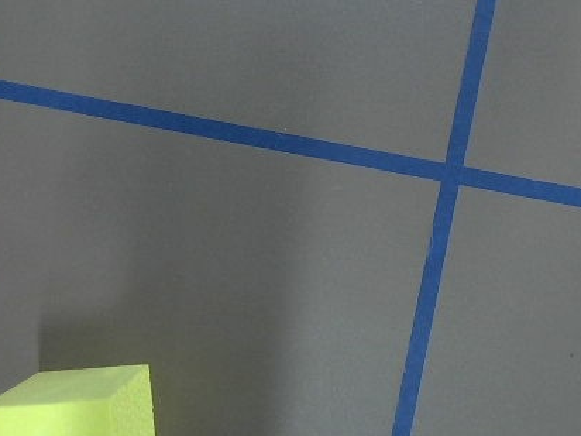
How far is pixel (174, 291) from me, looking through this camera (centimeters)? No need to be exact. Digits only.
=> 37
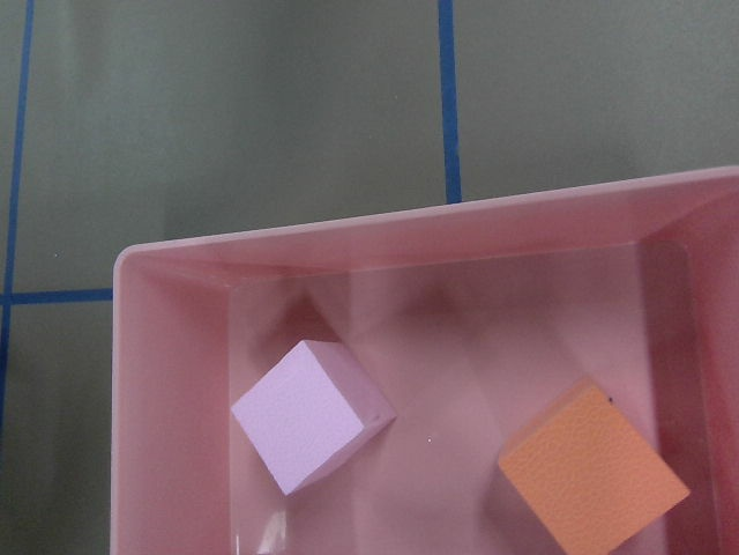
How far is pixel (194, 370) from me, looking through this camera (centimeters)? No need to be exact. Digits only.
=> 36
